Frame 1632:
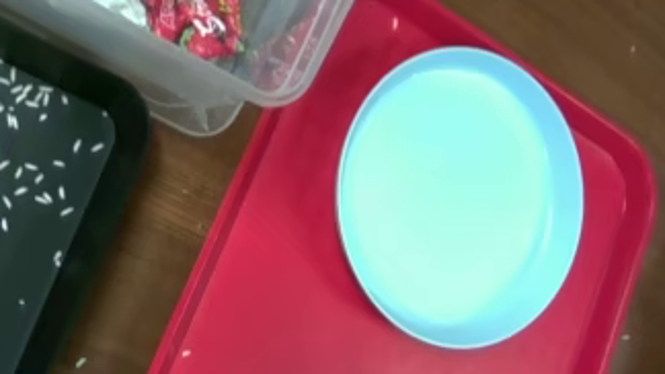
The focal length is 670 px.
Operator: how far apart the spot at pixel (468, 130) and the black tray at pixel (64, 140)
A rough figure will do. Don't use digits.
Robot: Twenty-six centimetres
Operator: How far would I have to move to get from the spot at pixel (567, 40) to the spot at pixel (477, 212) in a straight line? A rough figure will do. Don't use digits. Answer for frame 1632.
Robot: Fifteen centimetres
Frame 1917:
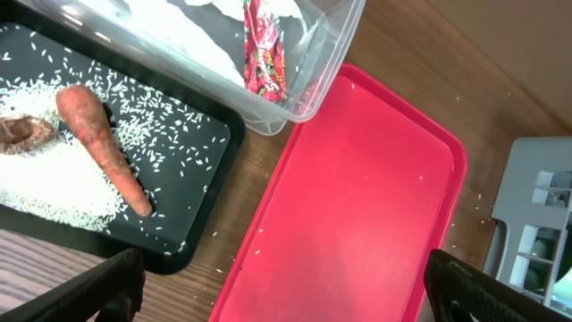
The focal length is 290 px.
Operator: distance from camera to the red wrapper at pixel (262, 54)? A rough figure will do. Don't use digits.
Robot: Thirty-five centimetres
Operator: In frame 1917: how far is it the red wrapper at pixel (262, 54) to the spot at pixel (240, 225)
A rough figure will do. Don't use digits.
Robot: Twenty-one centimetres
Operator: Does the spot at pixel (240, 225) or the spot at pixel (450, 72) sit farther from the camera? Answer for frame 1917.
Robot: The spot at pixel (450, 72)
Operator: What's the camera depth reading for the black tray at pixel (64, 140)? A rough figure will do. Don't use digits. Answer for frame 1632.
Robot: Thirty-three centimetres
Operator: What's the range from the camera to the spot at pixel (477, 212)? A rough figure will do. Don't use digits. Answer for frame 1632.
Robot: Forty-five centimetres
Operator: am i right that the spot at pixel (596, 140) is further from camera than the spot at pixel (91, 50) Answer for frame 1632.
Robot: Yep
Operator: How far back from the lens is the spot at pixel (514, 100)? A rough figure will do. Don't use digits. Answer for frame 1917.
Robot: Fifty-four centimetres
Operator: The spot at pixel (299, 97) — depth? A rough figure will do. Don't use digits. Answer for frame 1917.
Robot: Thirty-five centimetres
